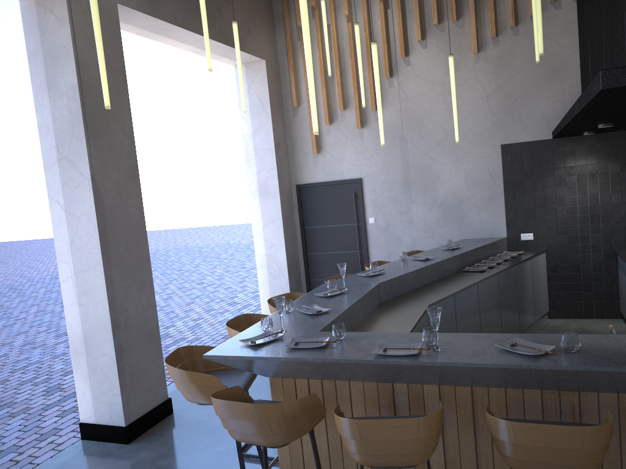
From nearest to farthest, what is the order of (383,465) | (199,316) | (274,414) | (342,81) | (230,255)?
(383,465) < (274,414) < (342,81) < (199,316) < (230,255)

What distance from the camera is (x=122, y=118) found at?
481cm

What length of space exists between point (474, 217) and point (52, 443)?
549 cm

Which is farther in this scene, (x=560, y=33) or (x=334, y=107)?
(x=334, y=107)

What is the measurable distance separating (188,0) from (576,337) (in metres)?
5.17

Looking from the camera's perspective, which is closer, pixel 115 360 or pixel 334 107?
pixel 115 360

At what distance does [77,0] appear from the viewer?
440cm

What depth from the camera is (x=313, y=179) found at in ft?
26.2

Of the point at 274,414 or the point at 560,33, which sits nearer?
the point at 274,414

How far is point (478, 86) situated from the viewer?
6998 mm

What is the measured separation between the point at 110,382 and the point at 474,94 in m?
5.46

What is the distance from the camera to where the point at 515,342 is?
285 cm

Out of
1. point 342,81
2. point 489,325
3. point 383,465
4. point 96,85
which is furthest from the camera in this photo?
point 342,81

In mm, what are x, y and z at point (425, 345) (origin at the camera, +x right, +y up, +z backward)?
(621, -610, -2983)

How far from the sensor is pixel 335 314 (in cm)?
387

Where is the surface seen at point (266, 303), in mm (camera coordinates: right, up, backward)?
(-683, -1027, -8023)

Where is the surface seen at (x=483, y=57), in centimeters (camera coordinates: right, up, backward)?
(218, 226, -693)

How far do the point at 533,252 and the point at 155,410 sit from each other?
4.76 m

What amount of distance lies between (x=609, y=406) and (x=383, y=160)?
209 inches

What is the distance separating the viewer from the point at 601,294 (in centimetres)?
676

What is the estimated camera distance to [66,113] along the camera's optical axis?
4434 mm

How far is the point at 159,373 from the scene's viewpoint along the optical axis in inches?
200

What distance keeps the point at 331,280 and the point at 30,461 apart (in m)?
2.98
